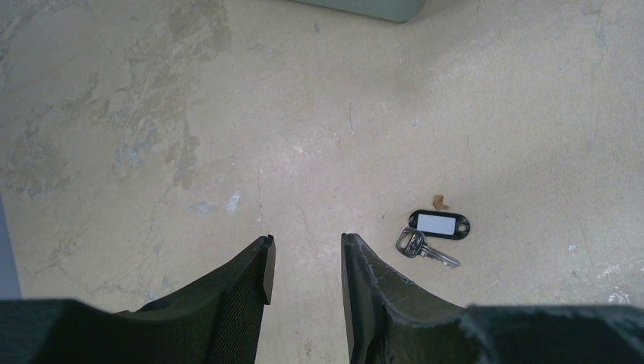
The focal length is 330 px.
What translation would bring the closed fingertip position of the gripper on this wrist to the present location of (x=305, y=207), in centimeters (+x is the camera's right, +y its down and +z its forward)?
(-1.2, -0.3, 16.0)

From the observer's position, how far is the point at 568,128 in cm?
25.1

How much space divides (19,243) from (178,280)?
0.831 ft

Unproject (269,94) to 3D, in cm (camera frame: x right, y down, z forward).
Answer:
(-5.8, -9.1, 32.9)

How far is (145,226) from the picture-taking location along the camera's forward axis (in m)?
0.36

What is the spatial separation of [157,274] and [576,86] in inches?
16.85

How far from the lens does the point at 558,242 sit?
0.25 m

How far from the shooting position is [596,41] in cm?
25.0

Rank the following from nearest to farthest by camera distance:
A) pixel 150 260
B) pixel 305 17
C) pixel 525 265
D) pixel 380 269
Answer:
pixel 380 269
pixel 525 265
pixel 305 17
pixel 150 260

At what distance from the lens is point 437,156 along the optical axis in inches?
10.91

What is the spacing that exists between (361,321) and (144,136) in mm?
368

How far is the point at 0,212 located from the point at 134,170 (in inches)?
9.09

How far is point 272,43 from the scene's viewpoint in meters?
0.33

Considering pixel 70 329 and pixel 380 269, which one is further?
pixel 380 269

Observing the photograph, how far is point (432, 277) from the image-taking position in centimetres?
27.1

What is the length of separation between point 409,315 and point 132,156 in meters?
0.40

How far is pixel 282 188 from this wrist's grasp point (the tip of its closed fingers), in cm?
17.3

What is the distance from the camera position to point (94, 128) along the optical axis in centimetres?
39.7

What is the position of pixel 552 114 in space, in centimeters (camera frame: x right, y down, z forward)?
(17.8, -5.5, 25.5)

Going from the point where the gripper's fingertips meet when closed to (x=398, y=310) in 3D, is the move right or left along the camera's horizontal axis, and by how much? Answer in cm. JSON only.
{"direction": "right", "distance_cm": 2.3}

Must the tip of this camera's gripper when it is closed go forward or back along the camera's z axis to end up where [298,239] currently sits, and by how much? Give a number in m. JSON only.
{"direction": "forward", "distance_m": 0.159}

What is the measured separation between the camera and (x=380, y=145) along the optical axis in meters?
0.29

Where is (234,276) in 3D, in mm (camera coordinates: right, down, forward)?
(-26, 26, 93)

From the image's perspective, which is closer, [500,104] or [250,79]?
[500,104]

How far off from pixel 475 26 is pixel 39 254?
554 millimetres

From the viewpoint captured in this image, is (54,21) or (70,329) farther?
(54,21)

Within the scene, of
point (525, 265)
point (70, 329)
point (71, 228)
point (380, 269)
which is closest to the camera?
point (70, 329)
